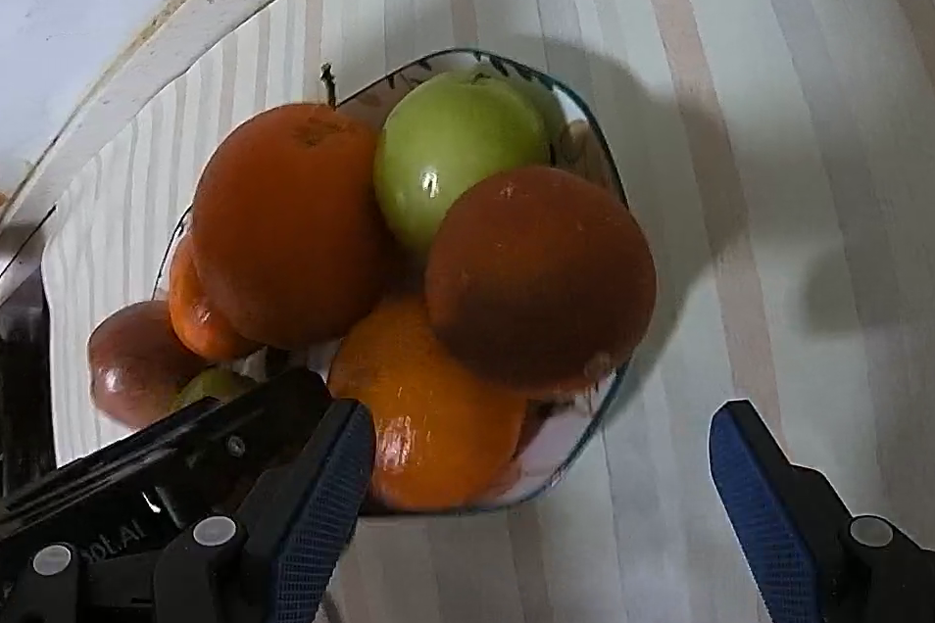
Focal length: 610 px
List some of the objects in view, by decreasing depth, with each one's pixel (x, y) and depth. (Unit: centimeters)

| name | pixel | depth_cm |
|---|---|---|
| brown round fruit | [139, 367] | 22.6 |
| orange fruit | [203, 329] | 22.1 |
| orange fruit | [293, 246] | 16.9 |
| green apple | [454, 131] | 16.0 |
| orange fruit | [445, 434] | 15.4 |
| brown round fruit | [539, 281] | 12.2 |

